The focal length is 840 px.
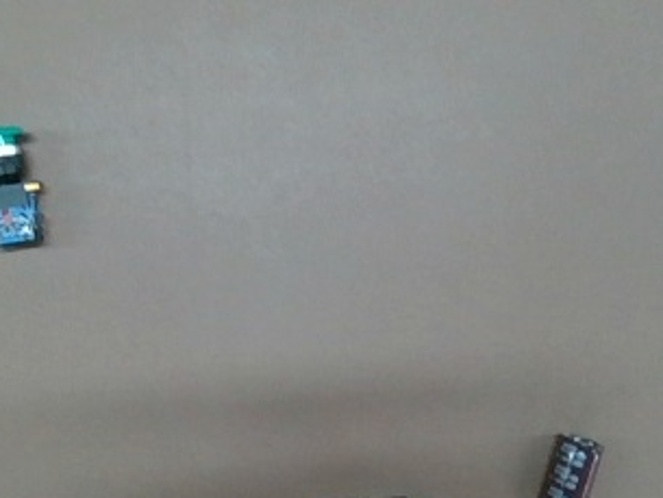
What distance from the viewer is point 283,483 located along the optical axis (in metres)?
0.598

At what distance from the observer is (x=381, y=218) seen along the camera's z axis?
59.8 cm

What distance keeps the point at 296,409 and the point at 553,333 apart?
19.1 cm

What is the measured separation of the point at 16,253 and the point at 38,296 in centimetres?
3.4

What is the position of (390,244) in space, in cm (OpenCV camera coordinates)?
(4.0, -0.2, 59.9)

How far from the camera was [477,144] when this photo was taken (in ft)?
1.973

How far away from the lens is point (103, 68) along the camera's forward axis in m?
0.583

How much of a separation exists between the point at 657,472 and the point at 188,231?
15.00 inches

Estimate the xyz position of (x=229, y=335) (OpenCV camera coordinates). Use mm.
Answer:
(-73, 62, 593)

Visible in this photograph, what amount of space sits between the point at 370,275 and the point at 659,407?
0.230 m

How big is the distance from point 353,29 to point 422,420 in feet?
0.914

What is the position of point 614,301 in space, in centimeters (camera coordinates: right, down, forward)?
(19.9, 3.8, 61.0)

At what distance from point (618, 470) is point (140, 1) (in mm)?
475

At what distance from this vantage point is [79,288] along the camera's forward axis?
1.919 ft

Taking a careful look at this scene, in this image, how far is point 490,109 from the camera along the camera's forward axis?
23.67 inches

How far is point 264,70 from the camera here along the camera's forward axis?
0.590 meters

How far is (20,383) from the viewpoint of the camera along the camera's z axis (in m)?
0.584

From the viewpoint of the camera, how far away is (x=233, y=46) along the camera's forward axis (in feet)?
1.931
